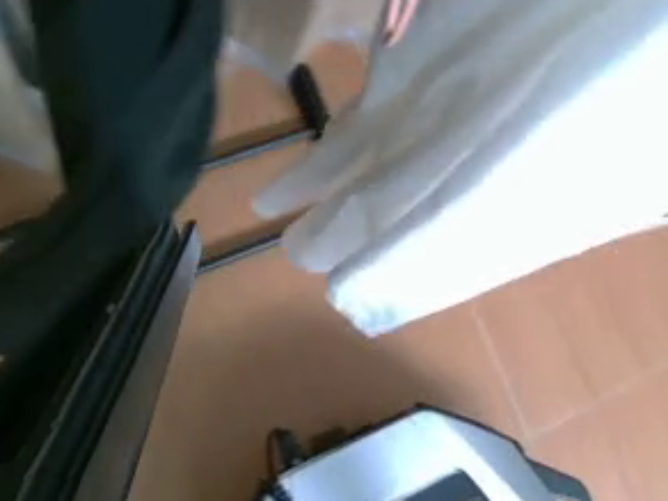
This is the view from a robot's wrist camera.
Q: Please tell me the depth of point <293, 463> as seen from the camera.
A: Somewhere near 100.7 cm.
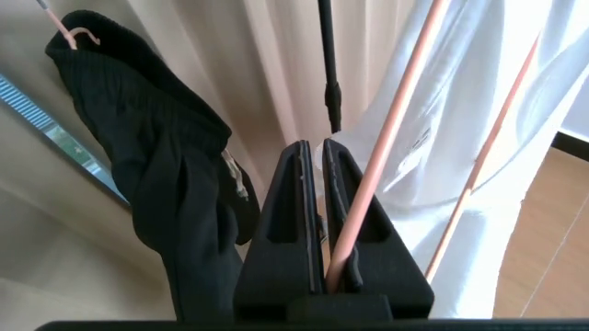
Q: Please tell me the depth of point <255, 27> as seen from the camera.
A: Somewhere near 62.1 cm.
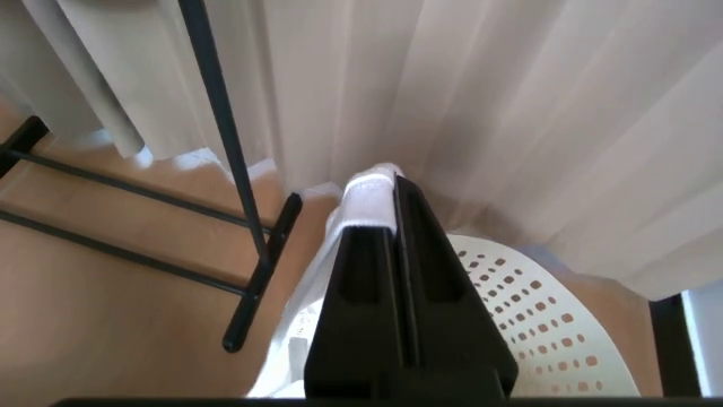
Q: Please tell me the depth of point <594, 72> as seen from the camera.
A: Somewhere near 50.0 cm.
